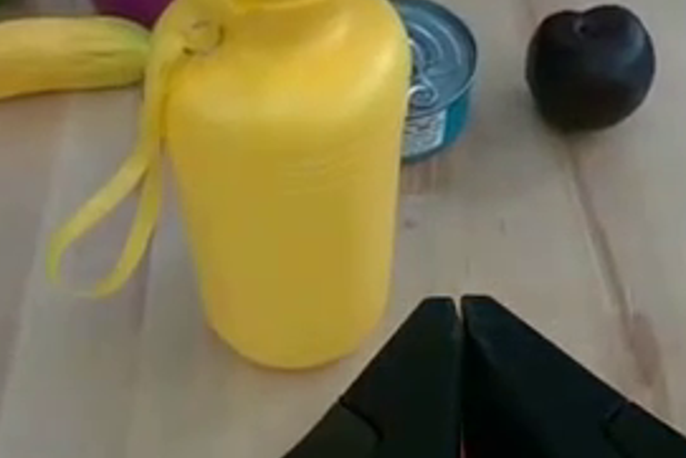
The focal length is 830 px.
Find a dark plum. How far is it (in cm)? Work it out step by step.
Position in the image: (588, 67)
Edges: (527, 78), (653, 60)
Apparent size = sqrt((653 - 527)**2 + (78 - 60)**2) = 127 px
Physical size ~ 5.5 cm
Distance = focal length * physical size / apparent size = 830 * 5.5 / 127 = 35.9 cm
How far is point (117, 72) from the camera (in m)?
0.382
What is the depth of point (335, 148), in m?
0.217
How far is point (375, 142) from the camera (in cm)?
22.9
